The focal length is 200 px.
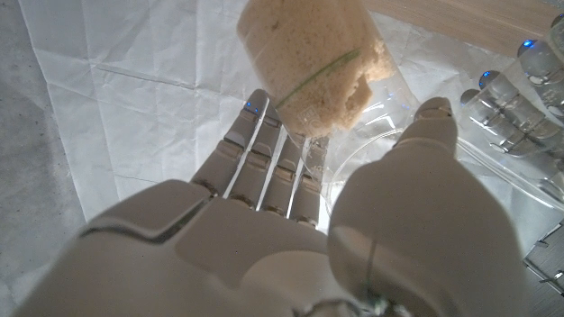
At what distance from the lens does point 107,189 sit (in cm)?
67.0

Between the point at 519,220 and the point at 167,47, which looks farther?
the point at 519,220

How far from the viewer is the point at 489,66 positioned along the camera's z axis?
48.2cm

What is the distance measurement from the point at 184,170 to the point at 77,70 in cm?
33.7

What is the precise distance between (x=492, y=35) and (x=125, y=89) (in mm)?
827

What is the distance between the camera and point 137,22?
18.74 inches

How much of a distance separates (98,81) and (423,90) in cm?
82.6

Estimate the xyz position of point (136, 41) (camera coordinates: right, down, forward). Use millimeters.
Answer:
(-346, -256, 492)

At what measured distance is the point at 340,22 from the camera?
0.090m

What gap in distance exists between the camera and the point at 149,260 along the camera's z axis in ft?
0.173

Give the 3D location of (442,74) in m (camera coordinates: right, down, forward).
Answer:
(0.392, -0.189, 0.488)

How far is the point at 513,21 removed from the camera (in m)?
0.309

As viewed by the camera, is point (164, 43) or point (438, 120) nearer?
point (438, 120)

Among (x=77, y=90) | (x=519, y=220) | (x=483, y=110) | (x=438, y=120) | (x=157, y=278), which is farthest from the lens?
(x=519, y=220)

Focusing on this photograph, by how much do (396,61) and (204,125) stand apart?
0.518 m

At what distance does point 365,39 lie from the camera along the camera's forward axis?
3.70 inches

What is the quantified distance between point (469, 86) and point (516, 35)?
5.83 inches

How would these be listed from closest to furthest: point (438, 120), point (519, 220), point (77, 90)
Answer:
1. point (438, 120)
2. point (77, 90)
3. point (519, 220)

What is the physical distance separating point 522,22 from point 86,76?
886 millimetres

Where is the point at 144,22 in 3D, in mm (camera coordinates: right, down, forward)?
(-316, -288, 477)

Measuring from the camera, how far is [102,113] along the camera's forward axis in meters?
0.561

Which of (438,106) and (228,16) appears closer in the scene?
(438,106)

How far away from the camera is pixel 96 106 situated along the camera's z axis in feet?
1.821
